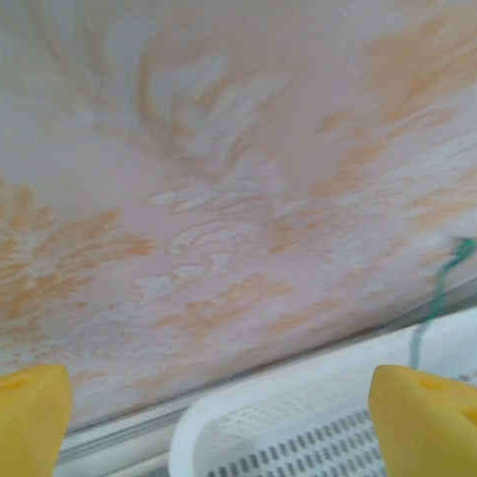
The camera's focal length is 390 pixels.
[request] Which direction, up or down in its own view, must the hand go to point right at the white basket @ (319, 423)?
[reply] down
